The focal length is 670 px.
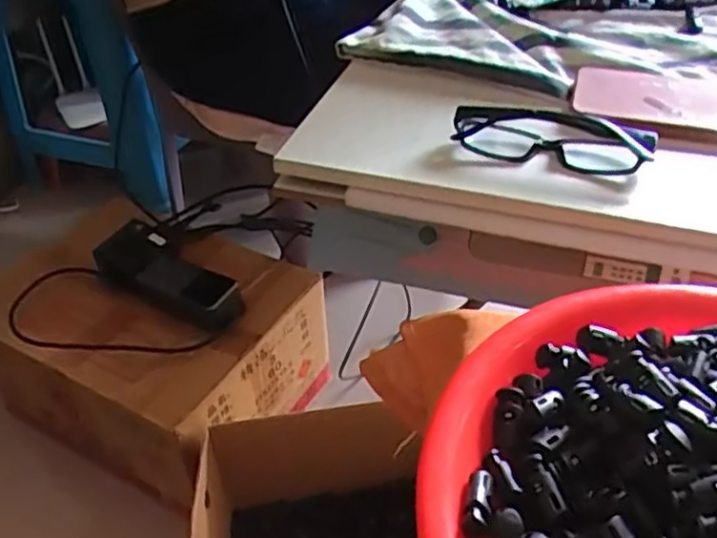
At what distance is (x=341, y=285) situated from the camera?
1146 millimetres

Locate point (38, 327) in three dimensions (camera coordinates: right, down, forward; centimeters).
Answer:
(-39.9, 7.3, 83.9)

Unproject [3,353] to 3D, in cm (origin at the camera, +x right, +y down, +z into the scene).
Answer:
(-41.9, 9.9, 79.3)

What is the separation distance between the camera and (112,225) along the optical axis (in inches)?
35.29

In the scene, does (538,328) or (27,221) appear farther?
(27,221)

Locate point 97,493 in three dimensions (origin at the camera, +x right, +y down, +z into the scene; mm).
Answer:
(-434, 374, 1120)

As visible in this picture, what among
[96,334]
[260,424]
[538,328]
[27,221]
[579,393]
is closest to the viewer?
[579,393]

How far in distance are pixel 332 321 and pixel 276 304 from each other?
35.4 cm

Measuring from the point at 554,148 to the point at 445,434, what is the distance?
26.4 cm

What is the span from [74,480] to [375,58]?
88.6 centimetres

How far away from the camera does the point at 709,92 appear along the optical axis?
52.5 centimetres

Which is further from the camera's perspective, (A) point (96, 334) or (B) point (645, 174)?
(A) point (96, 334)

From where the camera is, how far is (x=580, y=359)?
1.067ft

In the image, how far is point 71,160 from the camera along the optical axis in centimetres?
131.0

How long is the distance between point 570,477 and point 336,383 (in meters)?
0.712

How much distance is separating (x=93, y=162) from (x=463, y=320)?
1.117m

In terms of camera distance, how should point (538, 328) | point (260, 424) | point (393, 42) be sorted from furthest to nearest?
point (260, 424) > point (393, 42) > point (538, 328)

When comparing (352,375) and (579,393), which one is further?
(352,375)

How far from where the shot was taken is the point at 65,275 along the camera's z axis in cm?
86.0

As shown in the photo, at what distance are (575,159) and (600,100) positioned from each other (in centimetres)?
8.0

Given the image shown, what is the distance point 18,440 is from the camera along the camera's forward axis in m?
1.094

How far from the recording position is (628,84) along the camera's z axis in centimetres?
53.4

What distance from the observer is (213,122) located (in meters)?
1.002
